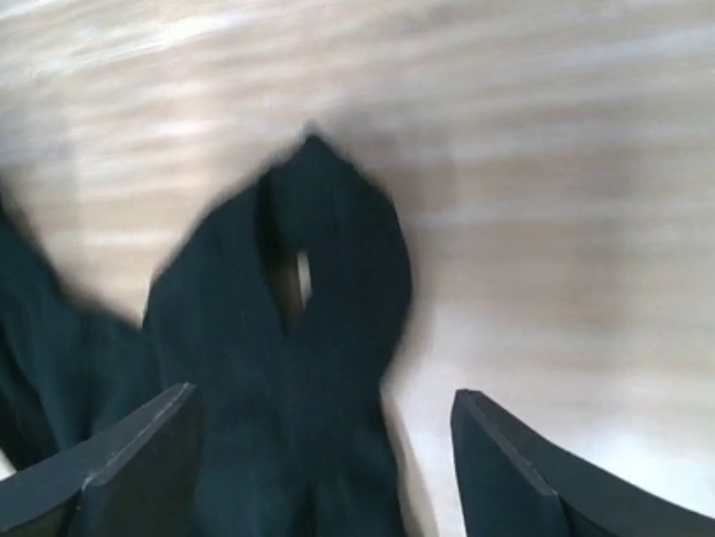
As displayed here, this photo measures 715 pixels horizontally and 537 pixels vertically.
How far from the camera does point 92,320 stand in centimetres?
24.5

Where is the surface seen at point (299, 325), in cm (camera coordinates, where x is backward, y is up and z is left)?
(-20.1, -1.7, 1.8)

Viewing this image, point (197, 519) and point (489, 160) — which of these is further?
point (197, 519)

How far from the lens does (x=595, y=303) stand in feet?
0.54

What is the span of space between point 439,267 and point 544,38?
0.06 meters

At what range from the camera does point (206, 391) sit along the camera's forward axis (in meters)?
0.22

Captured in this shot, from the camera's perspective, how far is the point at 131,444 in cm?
10.0

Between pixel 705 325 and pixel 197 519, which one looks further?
pixel 197 519

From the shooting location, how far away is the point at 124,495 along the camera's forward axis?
3.63 inches

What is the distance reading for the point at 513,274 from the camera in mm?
174

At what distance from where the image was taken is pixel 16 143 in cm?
25.1

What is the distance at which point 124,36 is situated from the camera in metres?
0.22

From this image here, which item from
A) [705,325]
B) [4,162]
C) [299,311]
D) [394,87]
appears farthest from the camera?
[4,162]

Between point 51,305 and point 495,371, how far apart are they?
0.554ft

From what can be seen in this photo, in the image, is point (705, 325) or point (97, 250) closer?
point (705, 325)

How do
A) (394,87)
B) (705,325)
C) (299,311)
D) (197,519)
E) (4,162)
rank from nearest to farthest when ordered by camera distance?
(705,325) < (394,87) < (299,311) < (197,519) < (4,162)

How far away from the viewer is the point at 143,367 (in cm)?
23.5

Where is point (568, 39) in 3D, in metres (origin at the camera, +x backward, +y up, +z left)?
(-0.159, 0.053, -0.049)

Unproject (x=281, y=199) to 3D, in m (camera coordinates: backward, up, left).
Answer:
(-0.196, 0.020, 0.022)

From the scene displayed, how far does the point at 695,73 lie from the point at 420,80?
64 mm

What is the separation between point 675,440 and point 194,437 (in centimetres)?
11.5

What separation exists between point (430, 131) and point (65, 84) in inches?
5.39

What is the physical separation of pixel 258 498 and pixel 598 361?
11.8cm
